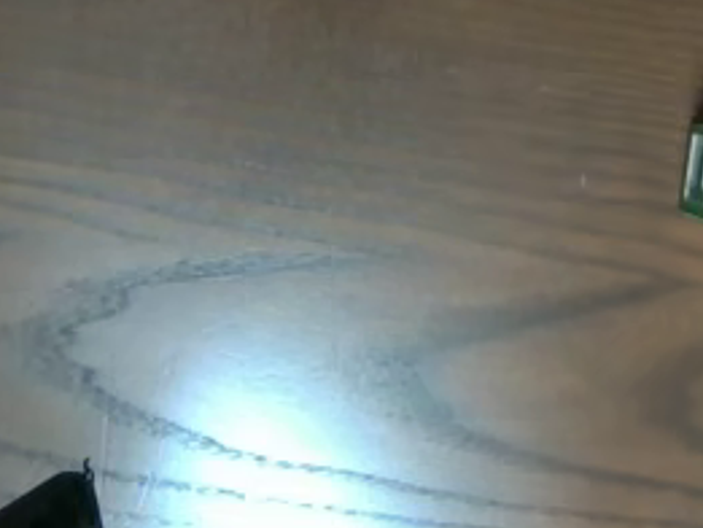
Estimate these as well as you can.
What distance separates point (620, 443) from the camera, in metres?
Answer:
0.305 m.
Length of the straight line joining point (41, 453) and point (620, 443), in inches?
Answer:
7.6 in.
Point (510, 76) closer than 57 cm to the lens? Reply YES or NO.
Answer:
YES.
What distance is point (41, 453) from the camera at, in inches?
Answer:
11.4 in.
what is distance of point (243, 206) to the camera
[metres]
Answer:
0.277 m.
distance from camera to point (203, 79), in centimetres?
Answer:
26.7 cm.
